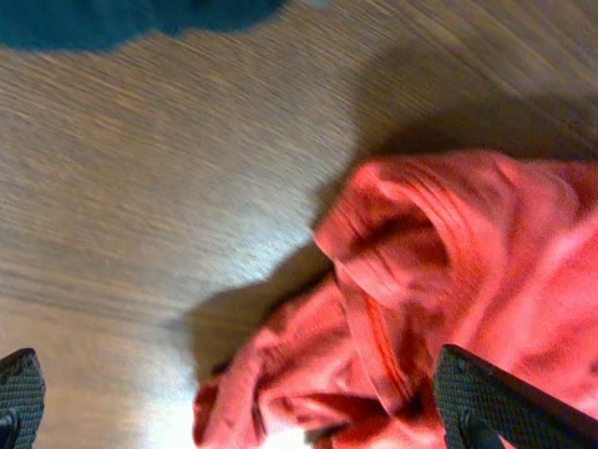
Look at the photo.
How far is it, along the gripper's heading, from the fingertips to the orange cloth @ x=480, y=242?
about 57 millimeters

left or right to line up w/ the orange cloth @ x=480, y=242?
right

